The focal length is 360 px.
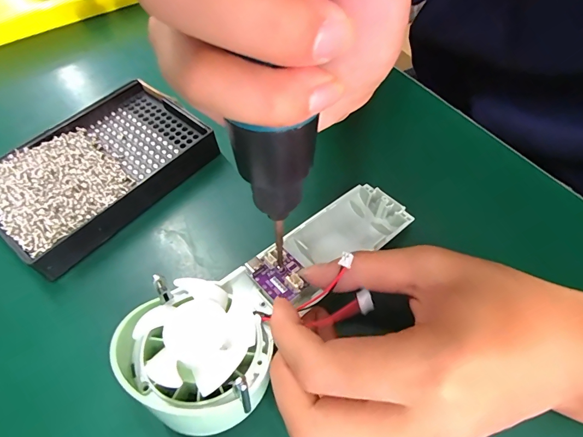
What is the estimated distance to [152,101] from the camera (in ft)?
0.938

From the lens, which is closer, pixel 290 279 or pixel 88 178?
pixel 290 279

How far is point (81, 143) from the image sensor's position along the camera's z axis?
261mm

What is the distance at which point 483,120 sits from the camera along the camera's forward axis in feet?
0.951

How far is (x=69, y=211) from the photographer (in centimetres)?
22.4

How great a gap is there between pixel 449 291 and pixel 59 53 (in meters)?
0.394

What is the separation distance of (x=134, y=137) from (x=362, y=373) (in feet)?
0.748

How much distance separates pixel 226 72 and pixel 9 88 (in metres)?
0.327

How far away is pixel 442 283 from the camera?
150 millimetres

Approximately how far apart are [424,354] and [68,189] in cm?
22.3

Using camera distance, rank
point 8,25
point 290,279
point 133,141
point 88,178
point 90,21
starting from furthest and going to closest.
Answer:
point 90,21
point 8,25
point 133,141
point 88,178
point 290,279

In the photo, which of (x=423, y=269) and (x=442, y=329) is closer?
(x=442, y=329)

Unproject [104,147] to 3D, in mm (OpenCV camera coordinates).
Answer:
(-131, -49, 260)

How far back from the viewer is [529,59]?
0.818 feet

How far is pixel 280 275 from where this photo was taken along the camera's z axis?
0.195 metres

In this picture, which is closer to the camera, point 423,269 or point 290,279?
point 423,269

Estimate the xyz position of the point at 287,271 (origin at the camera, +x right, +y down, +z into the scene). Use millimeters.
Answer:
(-2, 29, 197)

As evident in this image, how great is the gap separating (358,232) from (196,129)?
0.140 metres

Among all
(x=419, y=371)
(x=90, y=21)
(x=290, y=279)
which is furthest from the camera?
(x=90, y=21)

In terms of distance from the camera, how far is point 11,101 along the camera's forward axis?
315 millimetres

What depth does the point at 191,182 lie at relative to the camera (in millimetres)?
263

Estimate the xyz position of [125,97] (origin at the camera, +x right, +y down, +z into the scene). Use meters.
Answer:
(-0.128, -0.094, 0.286)

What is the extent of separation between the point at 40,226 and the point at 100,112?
10.3 centimetres
